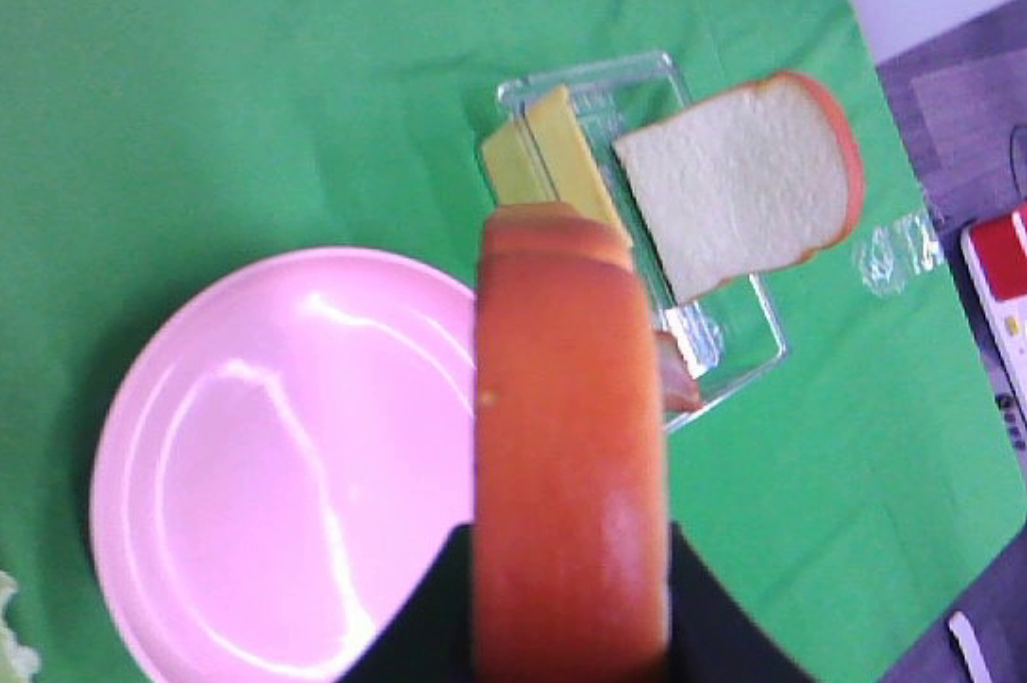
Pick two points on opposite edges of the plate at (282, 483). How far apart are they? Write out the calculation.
Physical size ≈ 19.4 cm
Opposite edges: (134, 656), (433, 269)
Size in the image = √((433 - 134)² + (656 - 269)²) = 489 px
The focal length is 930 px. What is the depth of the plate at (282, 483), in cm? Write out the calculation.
Distance from the camera = focal length × physical size / size in the image = 930 × 19.4 / 489 = 36.9 cm
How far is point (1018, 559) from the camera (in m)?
2.134
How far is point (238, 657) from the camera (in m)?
0.359
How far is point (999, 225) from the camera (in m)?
1.915
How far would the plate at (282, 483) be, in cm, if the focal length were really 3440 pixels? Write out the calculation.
Distance from the camera = focal length × physical size / size in the image = 3440 × 19.4 / 489 = 136.5 cm
